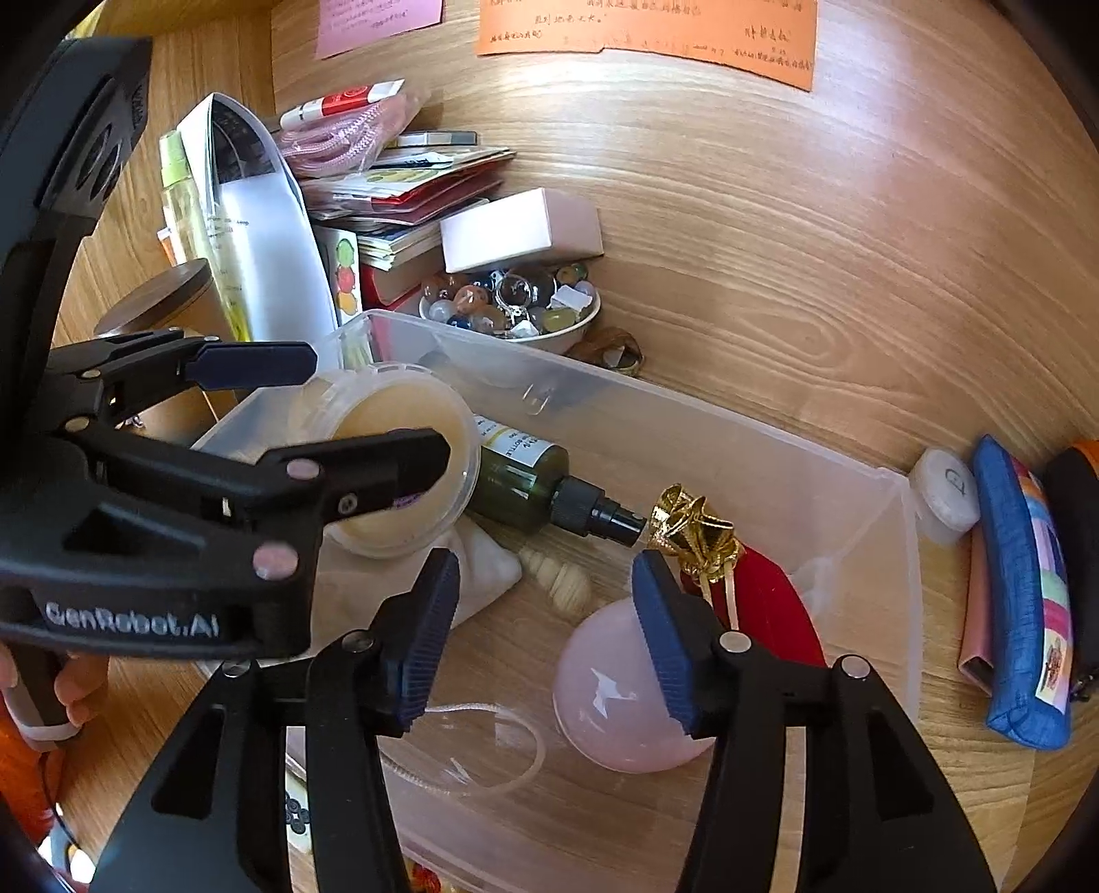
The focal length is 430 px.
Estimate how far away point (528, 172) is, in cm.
23.8
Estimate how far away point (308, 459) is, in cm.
8.3
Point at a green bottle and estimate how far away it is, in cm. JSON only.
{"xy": [528, 488], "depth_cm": 16.5}
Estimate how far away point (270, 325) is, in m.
0.272
